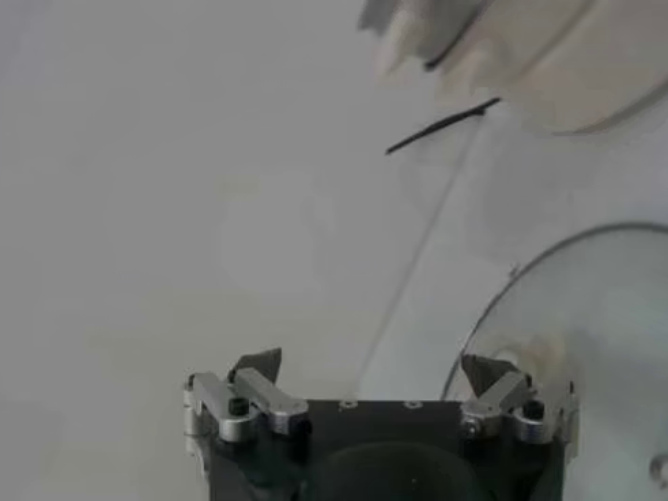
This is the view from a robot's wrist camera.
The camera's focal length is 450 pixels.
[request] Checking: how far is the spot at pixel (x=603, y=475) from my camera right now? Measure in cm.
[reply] 22.8 centimeters
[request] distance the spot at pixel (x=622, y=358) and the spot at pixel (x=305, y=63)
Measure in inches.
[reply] 20.8 inches
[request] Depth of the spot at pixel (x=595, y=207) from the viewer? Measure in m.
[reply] 0.336 meters
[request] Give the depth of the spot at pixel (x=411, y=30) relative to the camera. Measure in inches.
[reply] 12.4 inches
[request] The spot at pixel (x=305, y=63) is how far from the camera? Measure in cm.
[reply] 61.7 centimeters
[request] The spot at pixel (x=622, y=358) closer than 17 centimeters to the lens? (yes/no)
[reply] no
